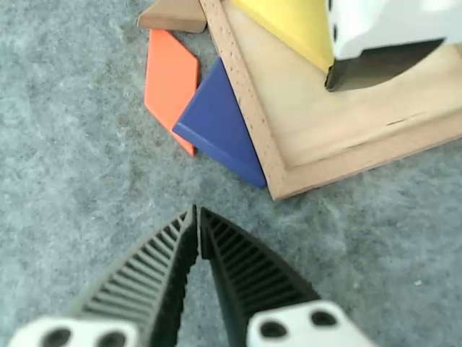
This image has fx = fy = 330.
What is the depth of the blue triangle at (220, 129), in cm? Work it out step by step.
Actual size ≈ 2.4 cm
Endpoints: (188, 141), (243, 121)
Size in pixels = sqrt((243 - 188)^2 + (141 - 121)^2) = 59 px
Distance = focal length * actual size / size in pixels = 330 * 2.4 / 59 = 13.4 cm
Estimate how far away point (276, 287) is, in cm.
8.6
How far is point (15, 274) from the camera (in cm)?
13.8
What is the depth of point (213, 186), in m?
0.14
